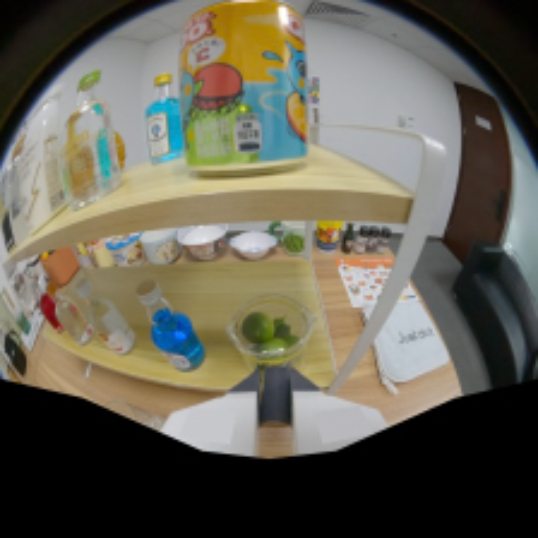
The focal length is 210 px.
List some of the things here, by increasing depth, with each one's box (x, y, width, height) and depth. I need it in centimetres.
- blue liquid bottle: [147, 72, 38, 91], 13.3 cm
- blue liquid bottle: [137, 281, 67, 91], 14.9 cm
- clear glass bottle: [77, 279, 57, 76], 15.5 cm
- white drawstring bag: [375, 303, 74, 91], 32.2 cm
- white bowl: [178, 226, 50, 33], 55.0 cm
- yellow can: [317, 221, 26, 31], 55.0 cm
- small spice jar: [365, 226, 14, 26], 56.4 cm
- small spice jar: [353, 226, 17, 29], 56.8 cm
- small spice jar: [377, 226, 14, 29], 57.6 cm
- white bowl: [231, 231, 48, 28], 60.1 cm

